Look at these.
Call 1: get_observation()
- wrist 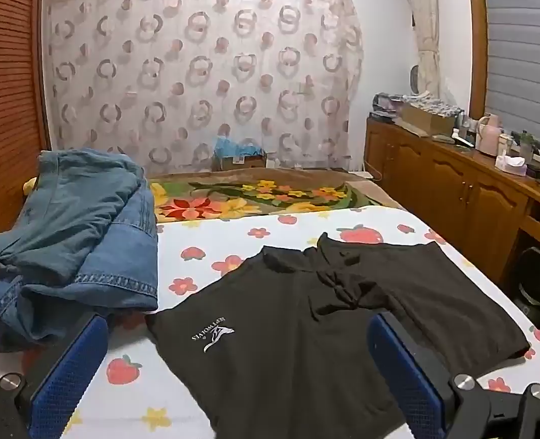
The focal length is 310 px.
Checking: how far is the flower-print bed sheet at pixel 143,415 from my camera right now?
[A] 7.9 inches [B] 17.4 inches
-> [A] 7.9 inches
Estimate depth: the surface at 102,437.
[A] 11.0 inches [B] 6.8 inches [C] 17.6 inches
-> [B] 6.8 inches
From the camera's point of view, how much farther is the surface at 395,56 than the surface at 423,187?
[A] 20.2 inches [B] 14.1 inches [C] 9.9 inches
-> [B] 14.1 inches
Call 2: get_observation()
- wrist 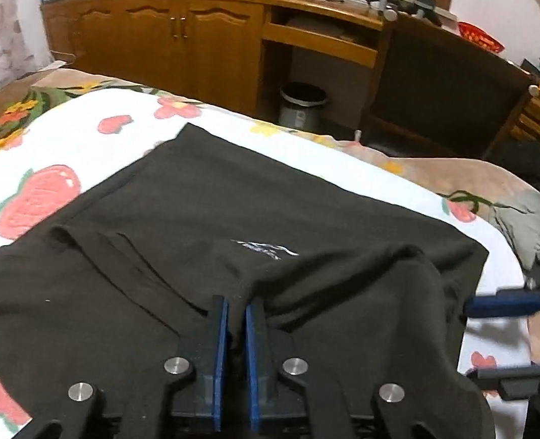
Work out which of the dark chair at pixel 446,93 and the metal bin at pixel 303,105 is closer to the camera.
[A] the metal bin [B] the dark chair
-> [B] the dark chair
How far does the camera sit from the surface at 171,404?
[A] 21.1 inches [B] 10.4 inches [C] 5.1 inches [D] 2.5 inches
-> [D] 2.5 inches
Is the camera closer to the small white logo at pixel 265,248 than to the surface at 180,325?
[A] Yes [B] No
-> [B] No
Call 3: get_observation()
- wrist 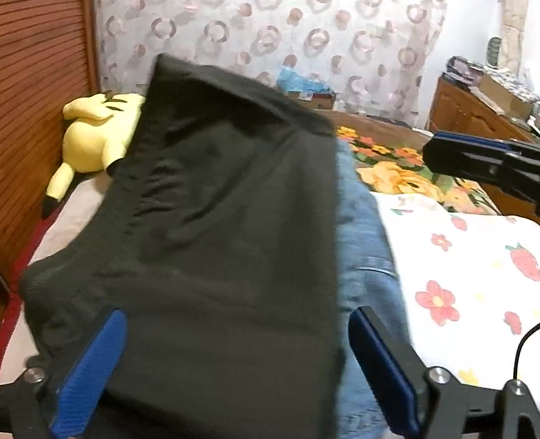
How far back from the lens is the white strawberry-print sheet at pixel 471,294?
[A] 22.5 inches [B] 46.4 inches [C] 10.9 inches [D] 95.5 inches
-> [C] 10.9 inches
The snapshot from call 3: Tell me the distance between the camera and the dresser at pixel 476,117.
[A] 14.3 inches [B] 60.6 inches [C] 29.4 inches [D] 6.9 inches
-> [B] 60.6 inches
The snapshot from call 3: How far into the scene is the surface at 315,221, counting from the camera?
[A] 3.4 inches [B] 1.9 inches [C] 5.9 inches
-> [C] 5.9 inches
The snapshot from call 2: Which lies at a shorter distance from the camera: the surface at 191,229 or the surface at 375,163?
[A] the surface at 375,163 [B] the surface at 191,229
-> [B] the surface at 191,229
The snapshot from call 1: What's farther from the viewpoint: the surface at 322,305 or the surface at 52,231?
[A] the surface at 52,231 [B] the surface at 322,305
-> [B] the surface at 322,305
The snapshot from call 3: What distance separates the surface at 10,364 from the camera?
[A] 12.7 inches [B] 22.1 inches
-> [A] 12.7 inches
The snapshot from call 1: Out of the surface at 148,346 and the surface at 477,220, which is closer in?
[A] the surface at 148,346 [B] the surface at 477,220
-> [A] the surface at 148,346
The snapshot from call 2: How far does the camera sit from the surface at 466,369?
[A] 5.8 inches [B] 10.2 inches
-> [A] 5.8 inches
